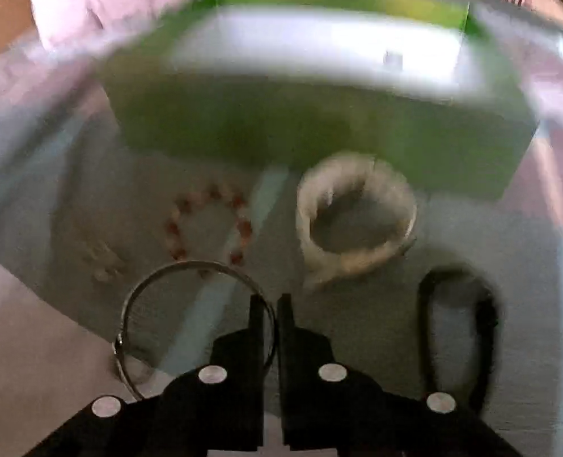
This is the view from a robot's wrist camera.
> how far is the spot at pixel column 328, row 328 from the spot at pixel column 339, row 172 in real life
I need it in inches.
3.1 inches.
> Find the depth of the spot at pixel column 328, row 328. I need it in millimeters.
161 millimeters.
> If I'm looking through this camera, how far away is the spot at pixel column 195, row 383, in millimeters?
77 millimeters.
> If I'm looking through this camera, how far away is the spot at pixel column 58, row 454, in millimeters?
50 millimeters.
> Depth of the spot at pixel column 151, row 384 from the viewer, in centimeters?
14.4 centimeters.
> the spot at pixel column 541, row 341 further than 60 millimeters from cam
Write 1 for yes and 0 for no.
1
